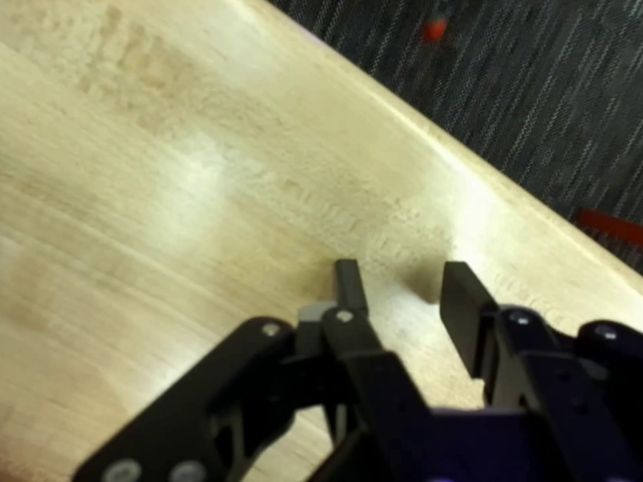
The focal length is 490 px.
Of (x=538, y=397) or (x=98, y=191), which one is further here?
(x=98, y=191)

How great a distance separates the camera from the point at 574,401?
0.089m

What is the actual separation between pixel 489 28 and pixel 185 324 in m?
1.172

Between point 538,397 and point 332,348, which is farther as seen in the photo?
point 332,348

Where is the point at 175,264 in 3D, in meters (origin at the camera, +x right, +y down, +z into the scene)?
(-0.049, 0.008, 0.165)

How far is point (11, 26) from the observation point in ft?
0.467

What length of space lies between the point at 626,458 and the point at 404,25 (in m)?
1.171

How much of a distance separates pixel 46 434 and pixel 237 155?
0.405ft

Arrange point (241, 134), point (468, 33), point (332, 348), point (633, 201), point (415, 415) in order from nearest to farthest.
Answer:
point (415, 415) < point (332, 348) < point (241, 134) < point (468, 33) < point (633, 201)

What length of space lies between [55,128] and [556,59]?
125.8 cm

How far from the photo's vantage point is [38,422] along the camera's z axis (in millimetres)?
176

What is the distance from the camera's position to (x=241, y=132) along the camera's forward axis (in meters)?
0.156

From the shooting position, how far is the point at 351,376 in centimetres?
9.5

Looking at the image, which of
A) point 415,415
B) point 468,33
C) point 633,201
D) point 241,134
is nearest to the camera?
point 415,415

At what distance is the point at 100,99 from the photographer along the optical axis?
15.0 cm

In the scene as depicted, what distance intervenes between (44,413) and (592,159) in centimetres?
133.9

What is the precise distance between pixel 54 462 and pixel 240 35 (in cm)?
16.5

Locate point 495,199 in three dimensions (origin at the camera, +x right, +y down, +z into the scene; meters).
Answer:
(0.060, -0.014, 0.171)

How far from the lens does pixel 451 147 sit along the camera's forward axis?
0.166 m

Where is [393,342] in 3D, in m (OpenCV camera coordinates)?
(0.026, 0.037, 0.180)

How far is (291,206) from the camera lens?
164 mm

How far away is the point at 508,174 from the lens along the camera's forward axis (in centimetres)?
122.7

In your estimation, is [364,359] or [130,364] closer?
[364,359]
